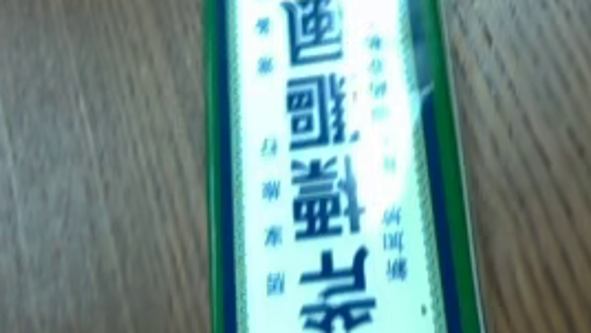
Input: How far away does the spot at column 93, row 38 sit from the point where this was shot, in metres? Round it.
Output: 0.13 m from the camera.
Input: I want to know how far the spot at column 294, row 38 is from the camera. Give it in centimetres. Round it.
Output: Its depth is about 9 cm.
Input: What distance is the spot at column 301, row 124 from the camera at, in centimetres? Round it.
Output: About 9 cm from the camera.
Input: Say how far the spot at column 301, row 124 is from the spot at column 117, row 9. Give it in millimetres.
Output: Around 61 mm.
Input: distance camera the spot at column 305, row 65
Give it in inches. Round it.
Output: The camera is 4 in from the spot at column 305, row 65.
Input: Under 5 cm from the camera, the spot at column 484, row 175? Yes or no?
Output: no
